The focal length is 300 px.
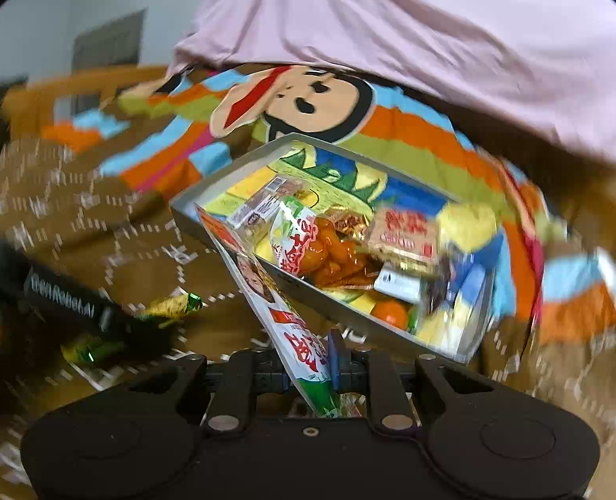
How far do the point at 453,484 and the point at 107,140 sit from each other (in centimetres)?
57.6

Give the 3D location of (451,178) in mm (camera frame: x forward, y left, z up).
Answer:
(418, -224, 115)

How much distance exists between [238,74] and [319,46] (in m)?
0.205

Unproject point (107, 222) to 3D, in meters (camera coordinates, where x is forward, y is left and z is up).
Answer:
(0.283, 0.230, 0.035)

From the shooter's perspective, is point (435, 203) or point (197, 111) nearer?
point (435, 203)

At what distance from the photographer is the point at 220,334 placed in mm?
219

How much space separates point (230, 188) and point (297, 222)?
0.565 ft

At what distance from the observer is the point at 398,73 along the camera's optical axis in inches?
20.35

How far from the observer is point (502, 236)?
0.311 meters

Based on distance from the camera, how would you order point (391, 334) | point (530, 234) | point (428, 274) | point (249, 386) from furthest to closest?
1. point (530, 234)
2. point (428, 274)
3. point (391, 334)
4. point (249, 386)

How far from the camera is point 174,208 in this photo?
0.315 m

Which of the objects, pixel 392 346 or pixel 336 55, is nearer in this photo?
pixel 392 346

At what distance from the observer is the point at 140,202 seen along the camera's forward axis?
0.321 metres

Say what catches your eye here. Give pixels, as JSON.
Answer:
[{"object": "white snack sachet", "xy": [276, 306]}]

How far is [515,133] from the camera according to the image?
565 mm

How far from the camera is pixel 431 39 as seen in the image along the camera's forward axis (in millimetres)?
459

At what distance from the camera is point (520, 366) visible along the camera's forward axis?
192 mm

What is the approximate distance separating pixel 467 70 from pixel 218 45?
0.651 metres
